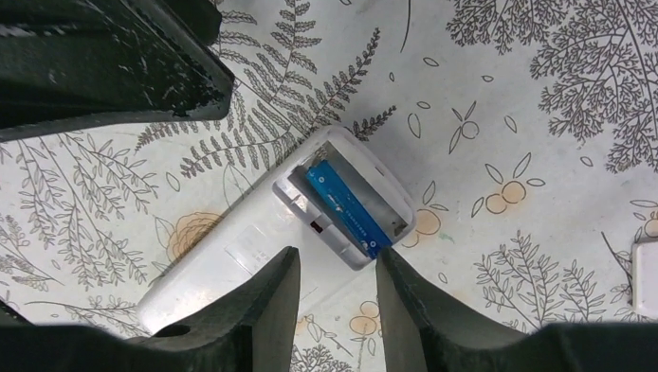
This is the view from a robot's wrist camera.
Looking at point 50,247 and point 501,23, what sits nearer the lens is point 501,23.
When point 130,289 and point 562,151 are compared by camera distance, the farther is point 130,289.
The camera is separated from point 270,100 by 163 millimetres.
